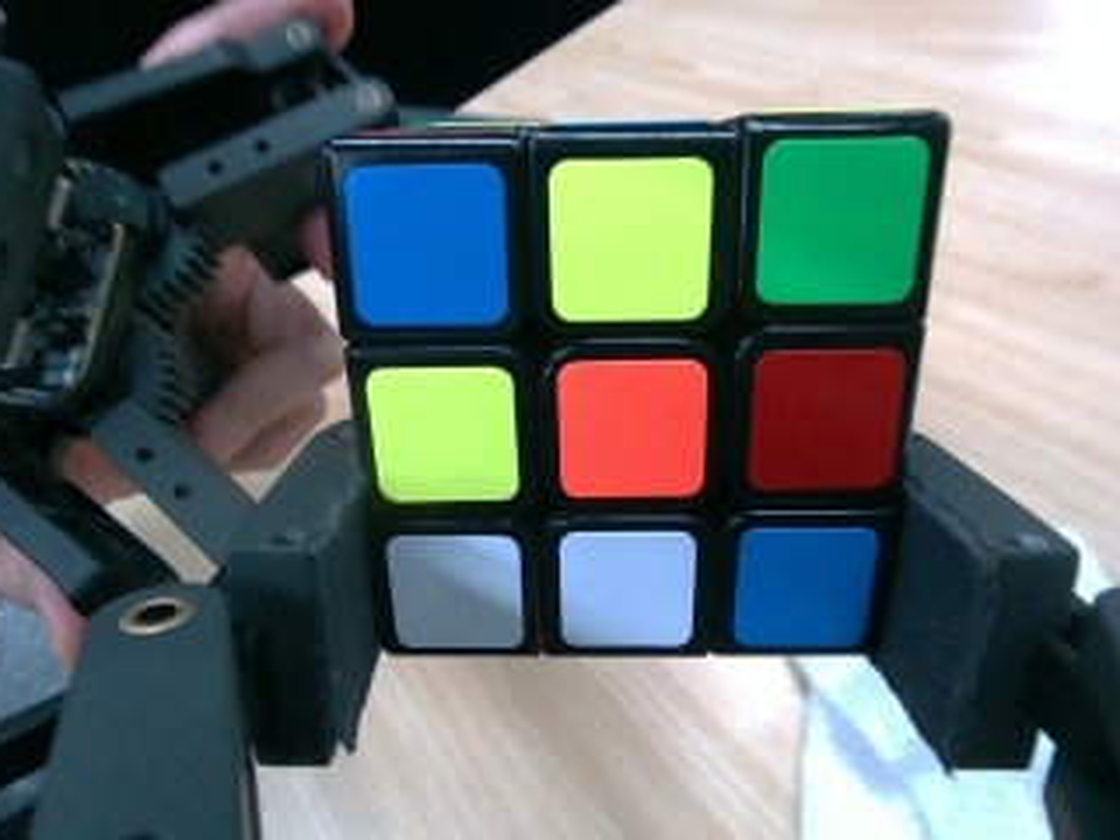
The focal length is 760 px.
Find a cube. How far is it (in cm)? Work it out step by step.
Location: (635, 404)
Edges: (348, 383), (915, 383)
Span in pixels = 915 - 348 = 567 px
Real span ≈ 5.8 cm
Depth = focal length * real span / span in pixels = 760 * 5.8 / 567 = 7.8 cm
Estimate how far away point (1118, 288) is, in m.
0.251
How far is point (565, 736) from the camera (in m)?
0.214
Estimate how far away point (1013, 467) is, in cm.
22.3
